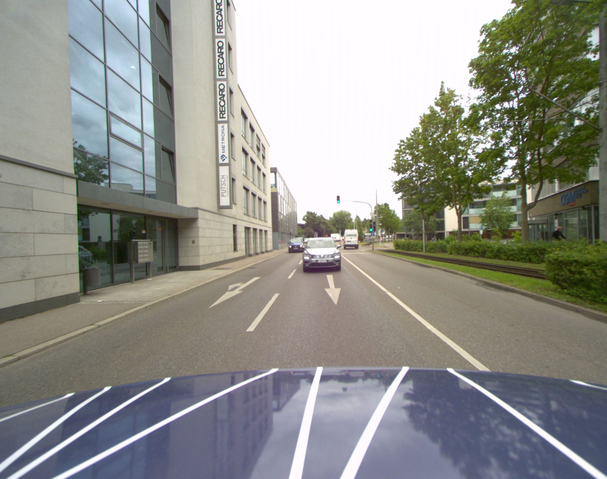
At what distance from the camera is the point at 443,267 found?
41.8 ft

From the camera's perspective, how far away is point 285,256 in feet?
82.3

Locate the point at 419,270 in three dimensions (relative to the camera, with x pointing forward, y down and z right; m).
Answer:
(12.76, 1.62, 6.03)

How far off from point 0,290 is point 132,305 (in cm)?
233

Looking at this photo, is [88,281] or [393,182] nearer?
[88,281]

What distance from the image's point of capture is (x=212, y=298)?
791cm

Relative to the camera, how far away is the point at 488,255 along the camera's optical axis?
47.9 feet

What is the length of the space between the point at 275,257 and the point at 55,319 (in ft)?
60.9

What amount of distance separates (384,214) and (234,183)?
172 ft

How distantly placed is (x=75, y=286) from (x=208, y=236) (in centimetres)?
809

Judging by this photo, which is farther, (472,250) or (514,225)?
(514,225)

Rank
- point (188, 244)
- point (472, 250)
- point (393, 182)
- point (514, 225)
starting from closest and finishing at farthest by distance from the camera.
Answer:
point (188, 244), point (472, 250), point (393, 182), point (514, 225)

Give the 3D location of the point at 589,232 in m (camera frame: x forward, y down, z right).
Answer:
(13.58, -0.38, 16.59)

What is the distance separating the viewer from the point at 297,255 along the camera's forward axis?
83.3 ft

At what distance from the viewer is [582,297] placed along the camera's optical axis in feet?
17.0

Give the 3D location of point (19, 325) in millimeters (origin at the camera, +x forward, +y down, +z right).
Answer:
(5666, 1785, -5852)

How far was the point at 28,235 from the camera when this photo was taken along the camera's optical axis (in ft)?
19.4

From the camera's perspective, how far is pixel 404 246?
29071mm

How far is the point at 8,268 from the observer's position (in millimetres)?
5546

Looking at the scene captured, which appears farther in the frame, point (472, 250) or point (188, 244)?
point (472, 250)

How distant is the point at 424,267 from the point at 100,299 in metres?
13.7

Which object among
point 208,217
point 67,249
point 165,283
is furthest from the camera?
point 208,217

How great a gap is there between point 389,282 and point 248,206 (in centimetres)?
1760
